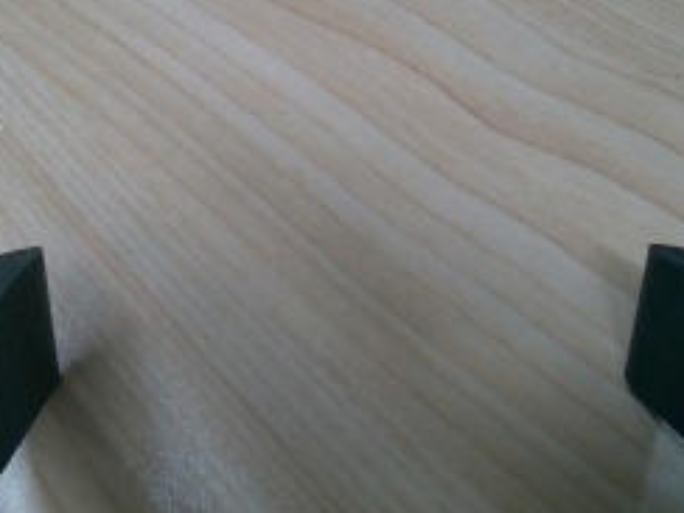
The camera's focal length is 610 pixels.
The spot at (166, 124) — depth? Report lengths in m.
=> ~0.119 m
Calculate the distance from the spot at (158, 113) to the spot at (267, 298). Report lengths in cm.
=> ~4.6 cm
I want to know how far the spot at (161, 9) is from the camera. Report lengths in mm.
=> ~133 mm
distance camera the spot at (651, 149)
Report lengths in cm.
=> ~13.0 cm
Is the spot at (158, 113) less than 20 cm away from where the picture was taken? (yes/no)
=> yes
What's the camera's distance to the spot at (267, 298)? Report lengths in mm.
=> ~106 mm
